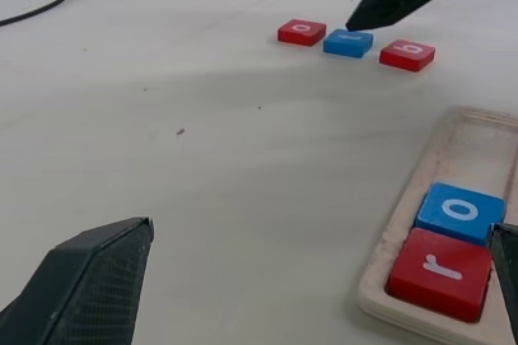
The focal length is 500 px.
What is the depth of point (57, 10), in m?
0.456
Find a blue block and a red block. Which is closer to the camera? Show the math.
Blue block: pixel (344, 42), depth ≈ 35.8 cm
Red block: pixel (441, 274), depth ≈ 17.0 cm
Comparison: 17.0 < 35.8
Closer to the camera: red block
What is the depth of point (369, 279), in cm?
17.4
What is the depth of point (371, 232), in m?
0.208
